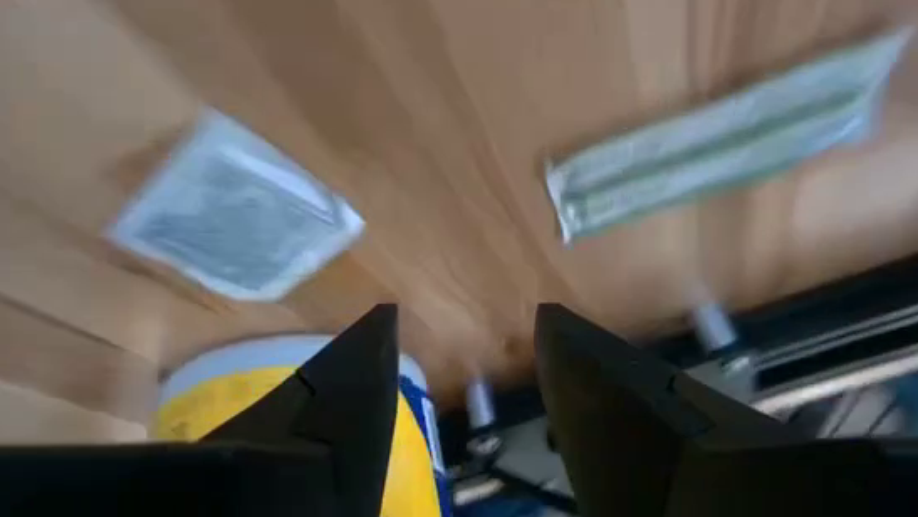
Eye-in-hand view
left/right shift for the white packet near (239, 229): 64 mm left
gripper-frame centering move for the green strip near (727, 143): 80 mm right, 23 mm up
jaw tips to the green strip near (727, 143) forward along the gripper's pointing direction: 65 mm
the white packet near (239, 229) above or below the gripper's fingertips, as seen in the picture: above
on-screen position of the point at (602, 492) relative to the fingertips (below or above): below
